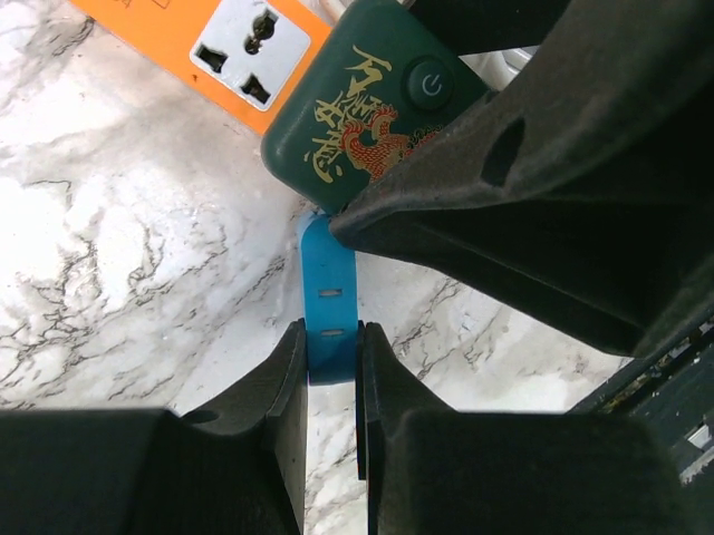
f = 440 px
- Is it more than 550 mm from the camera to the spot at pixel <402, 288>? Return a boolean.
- False
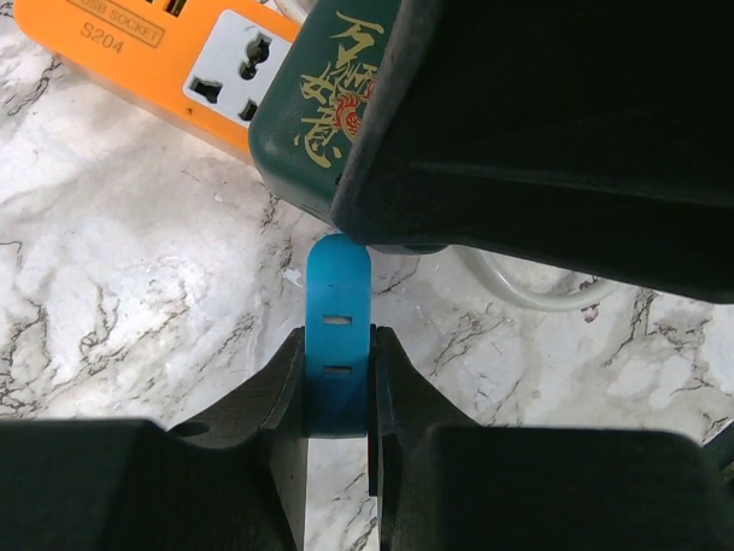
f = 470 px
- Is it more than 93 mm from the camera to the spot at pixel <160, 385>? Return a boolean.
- True
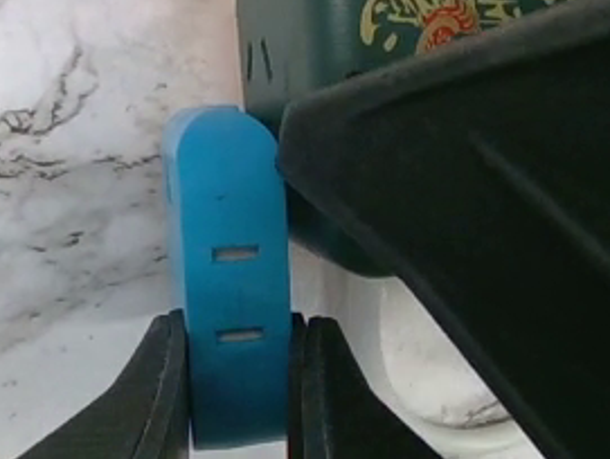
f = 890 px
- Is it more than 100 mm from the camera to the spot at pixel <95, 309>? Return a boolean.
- True
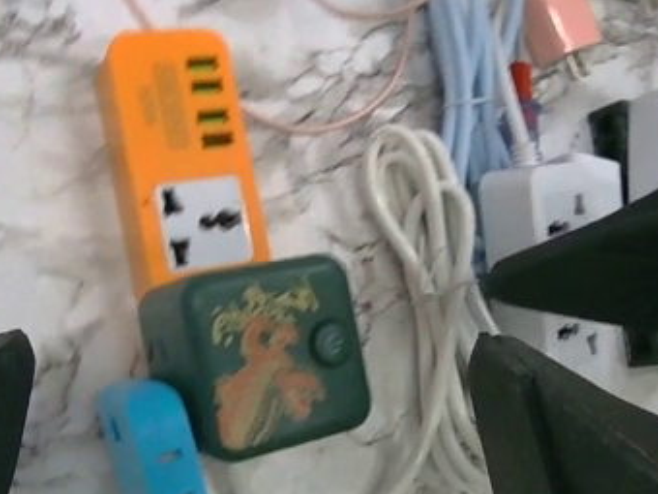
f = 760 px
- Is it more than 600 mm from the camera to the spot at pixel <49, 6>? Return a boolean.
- False
